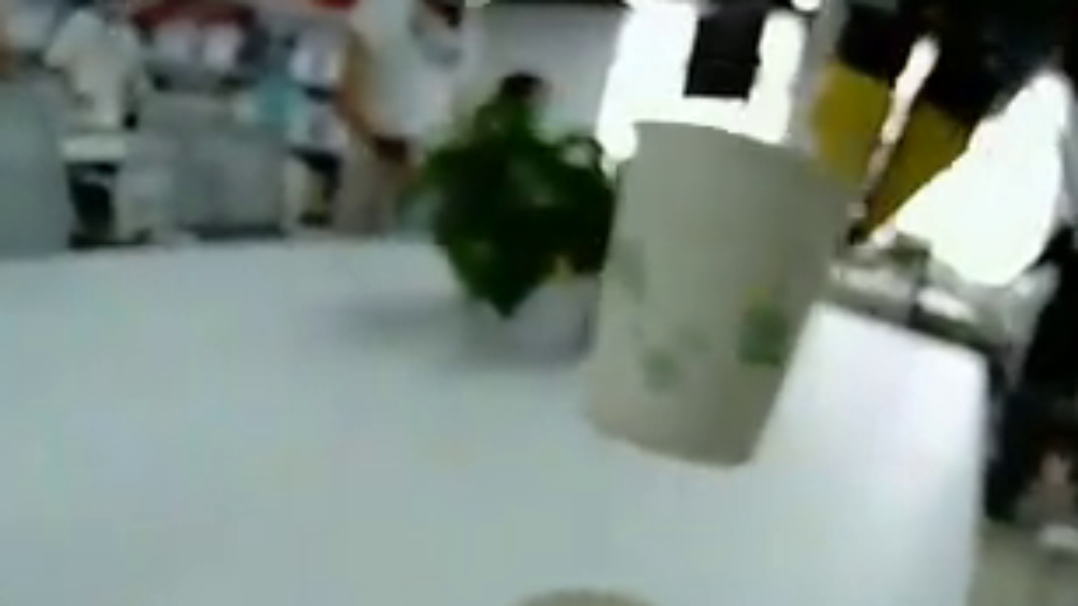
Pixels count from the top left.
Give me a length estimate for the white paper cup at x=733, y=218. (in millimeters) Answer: 82 millimeters
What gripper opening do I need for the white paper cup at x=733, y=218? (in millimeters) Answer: 53 millimeters
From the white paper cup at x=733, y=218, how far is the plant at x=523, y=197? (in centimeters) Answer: 64.4 centimeters
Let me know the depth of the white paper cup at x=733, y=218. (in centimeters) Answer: 17.2 centimeters
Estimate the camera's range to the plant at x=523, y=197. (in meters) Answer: 0.789 meters
